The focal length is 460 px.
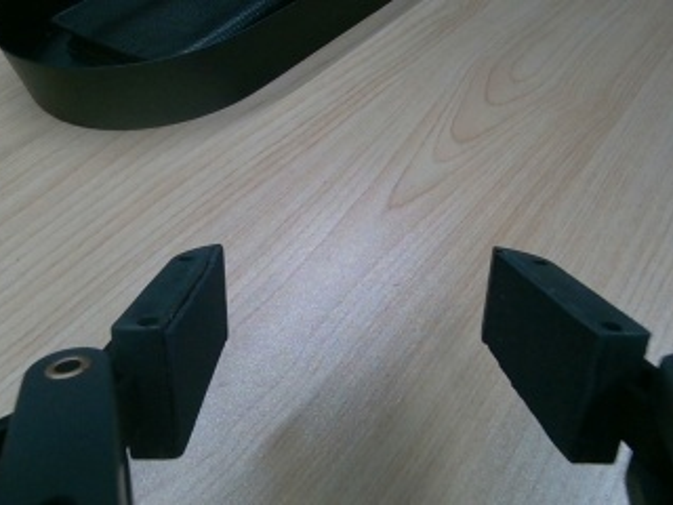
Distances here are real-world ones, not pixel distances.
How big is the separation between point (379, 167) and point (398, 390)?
90mm

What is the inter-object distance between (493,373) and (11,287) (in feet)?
0.525

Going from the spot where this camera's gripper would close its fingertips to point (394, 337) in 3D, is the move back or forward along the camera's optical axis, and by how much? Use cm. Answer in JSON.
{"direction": "forward", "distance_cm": 2.3}

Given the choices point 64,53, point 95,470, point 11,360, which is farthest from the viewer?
point 64,53

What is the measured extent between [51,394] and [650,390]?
84 millimetres

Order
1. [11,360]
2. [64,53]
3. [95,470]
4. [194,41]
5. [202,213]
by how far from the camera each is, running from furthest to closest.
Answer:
[64,53], [194,41], [202,213], [11,360], [95,470]

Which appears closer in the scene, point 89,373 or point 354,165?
point 89,373

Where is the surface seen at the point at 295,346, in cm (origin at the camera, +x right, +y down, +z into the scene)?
(-1.2, 2.8, 13.6)

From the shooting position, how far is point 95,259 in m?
0.158

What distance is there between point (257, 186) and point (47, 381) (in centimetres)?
12.6

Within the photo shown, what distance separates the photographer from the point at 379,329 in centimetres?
13.9

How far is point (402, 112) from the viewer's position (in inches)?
7.94

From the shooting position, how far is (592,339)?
0.069m

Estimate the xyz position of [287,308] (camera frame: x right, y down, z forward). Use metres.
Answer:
(-0.016, 0.018, 0.145)

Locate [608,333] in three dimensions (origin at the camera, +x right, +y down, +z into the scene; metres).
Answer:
(0.039, 0.012, 0.067)

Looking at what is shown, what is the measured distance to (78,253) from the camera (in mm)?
160

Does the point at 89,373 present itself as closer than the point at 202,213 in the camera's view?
Yes

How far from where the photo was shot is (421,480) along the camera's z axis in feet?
0.372

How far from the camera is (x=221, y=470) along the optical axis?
11.6 centimetres

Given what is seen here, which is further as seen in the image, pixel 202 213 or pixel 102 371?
pixel 202 213

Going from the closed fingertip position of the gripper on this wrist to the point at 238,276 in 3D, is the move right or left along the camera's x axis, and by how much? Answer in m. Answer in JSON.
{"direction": "left", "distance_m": 0.037}

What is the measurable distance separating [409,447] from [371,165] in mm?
106

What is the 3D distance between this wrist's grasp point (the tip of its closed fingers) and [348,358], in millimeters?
31

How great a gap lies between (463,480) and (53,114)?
0.226 m

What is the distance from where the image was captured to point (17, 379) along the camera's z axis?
0.132 m

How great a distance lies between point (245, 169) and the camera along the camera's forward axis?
18.4 centimetres

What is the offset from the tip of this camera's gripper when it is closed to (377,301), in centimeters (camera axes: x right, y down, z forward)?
(0.9, 0.8, 3.1)
